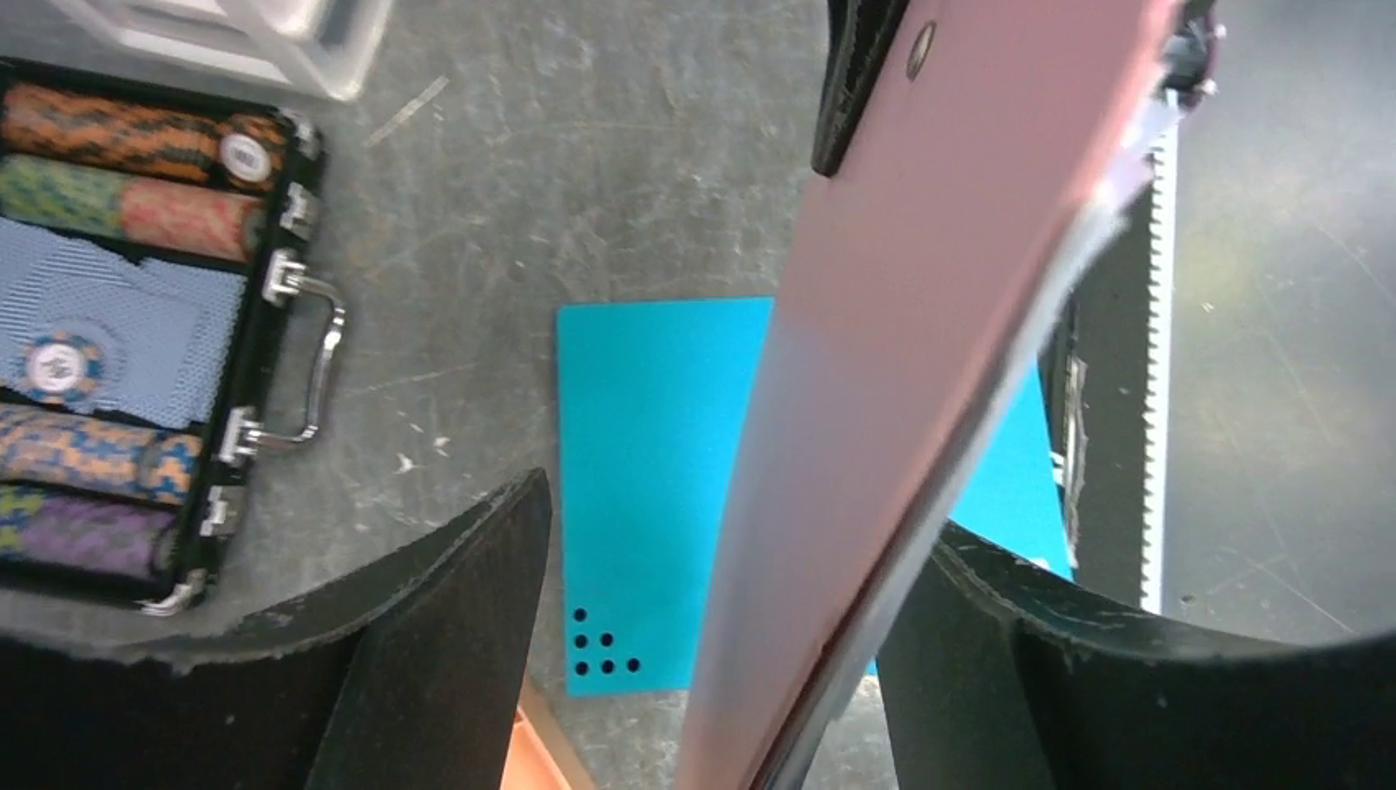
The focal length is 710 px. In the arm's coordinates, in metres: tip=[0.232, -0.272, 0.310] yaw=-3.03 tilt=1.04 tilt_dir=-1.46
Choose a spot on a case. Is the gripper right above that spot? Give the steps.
Case: at (234, 435)
Spot straight below the gripper: (701, 502)
Gap right in the picture ≈ -0.264 m
Gap up in the picture ≈ 0.038 m
Picture right, in the arm's axes = (cos(yaw), sin(yaw)) = (cos(-3.03), sin(-3.03)) = (-0.994, -0.111)
Picture up, in the arm's axes = (-sin(yaw), cos(yaw)) = (0.111, -0.994)
Move = gap right × picture right + gap up × picture up = -0.264 × (-0.994, -0.111) + 0.038 × (0.111, -0.994) = (0.267, -0.008) m
Goal = tip + move = (0.232, -0.272) + (0.267, -0.008) = (0.499, -0.280) m
Distance to move = √(0.267² + (-0.008)²) = 0.267 m
Lined up (within 0.02 m)? 0.267 ≥ 0.02, so no
